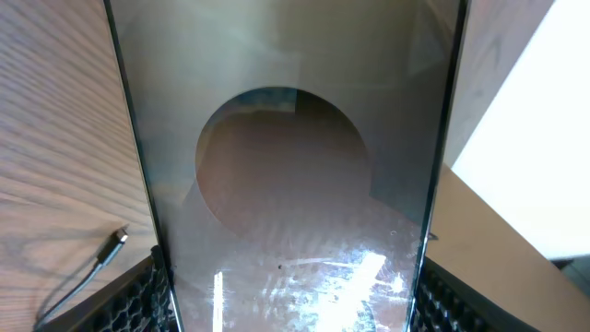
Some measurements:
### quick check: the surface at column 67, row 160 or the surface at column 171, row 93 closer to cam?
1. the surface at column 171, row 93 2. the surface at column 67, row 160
1

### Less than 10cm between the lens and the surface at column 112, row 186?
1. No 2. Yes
1

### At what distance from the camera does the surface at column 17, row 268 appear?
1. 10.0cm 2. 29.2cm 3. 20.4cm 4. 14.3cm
3

